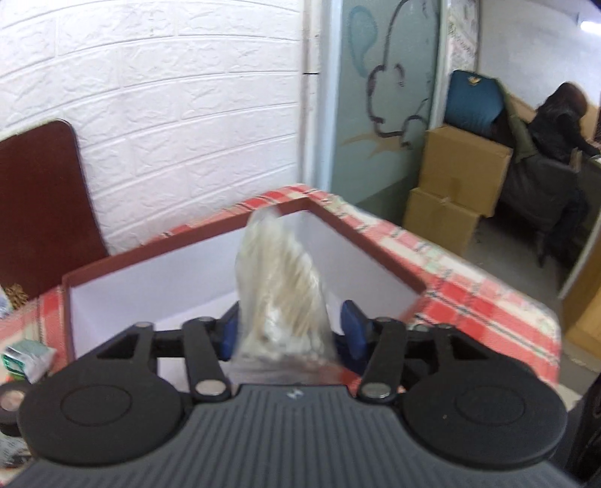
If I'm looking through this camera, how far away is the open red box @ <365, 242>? 25.4 cm
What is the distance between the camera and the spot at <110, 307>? 22.3 cm
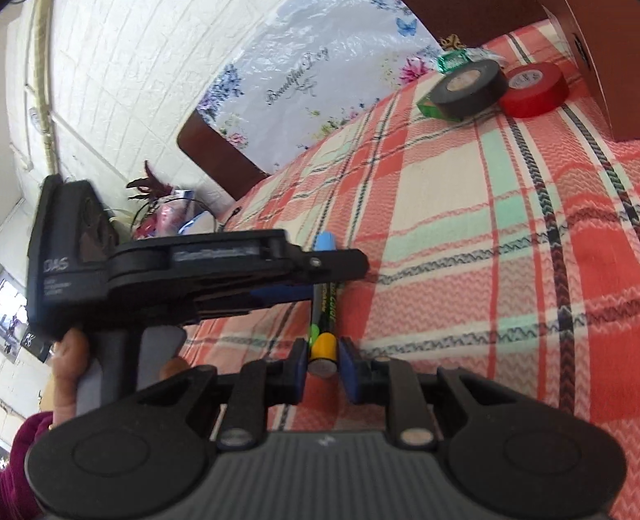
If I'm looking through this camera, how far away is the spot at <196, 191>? 82.0 cm
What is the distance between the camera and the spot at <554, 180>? 12.7 cm
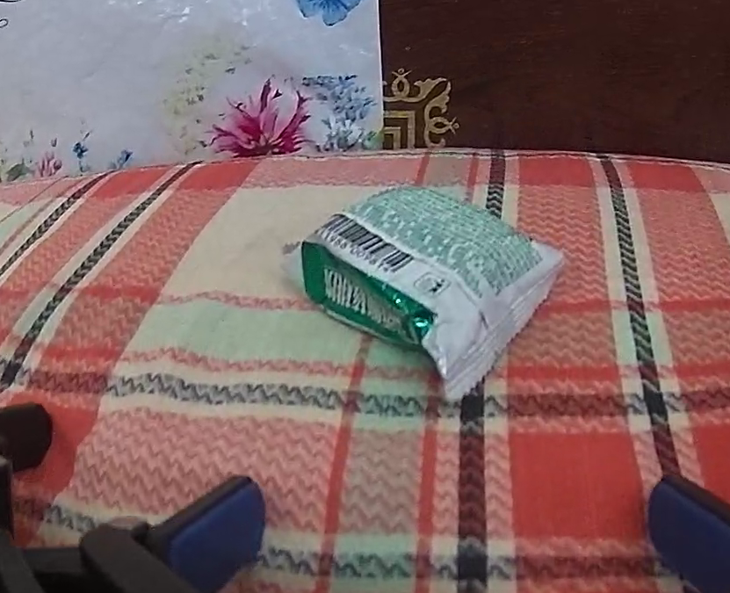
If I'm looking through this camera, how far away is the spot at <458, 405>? 16.6 cm
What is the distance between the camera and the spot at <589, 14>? 27.4 cm
